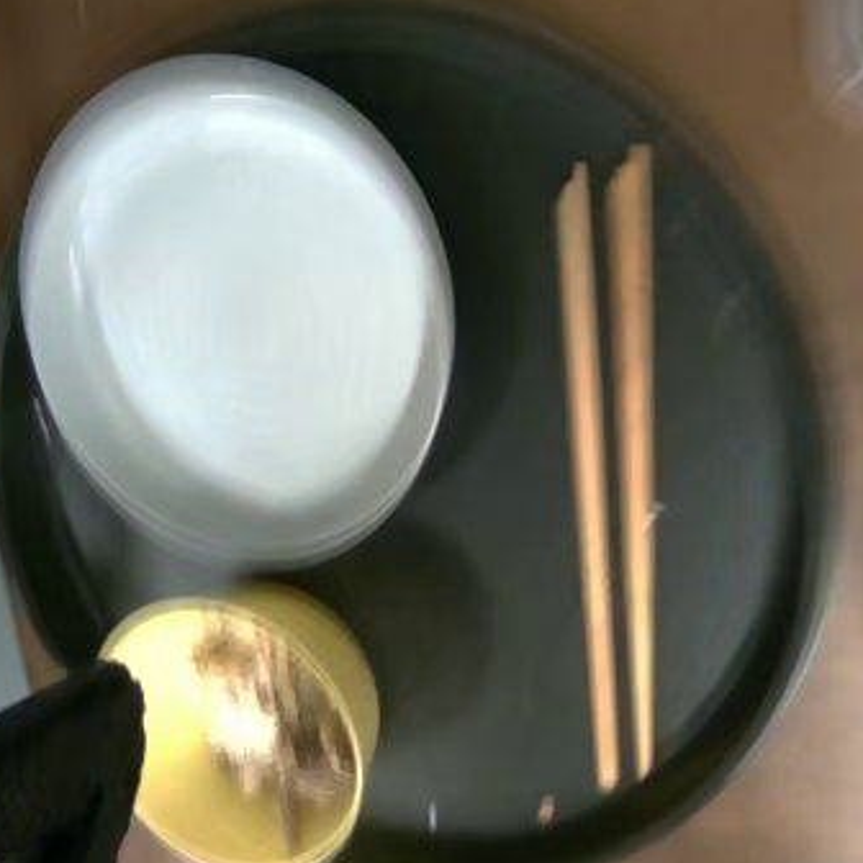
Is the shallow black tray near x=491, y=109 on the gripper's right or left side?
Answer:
left
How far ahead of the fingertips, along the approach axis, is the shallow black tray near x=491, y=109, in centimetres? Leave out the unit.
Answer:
24.8
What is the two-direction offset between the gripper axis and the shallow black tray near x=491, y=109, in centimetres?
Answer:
left: 1.6; up: 4.4
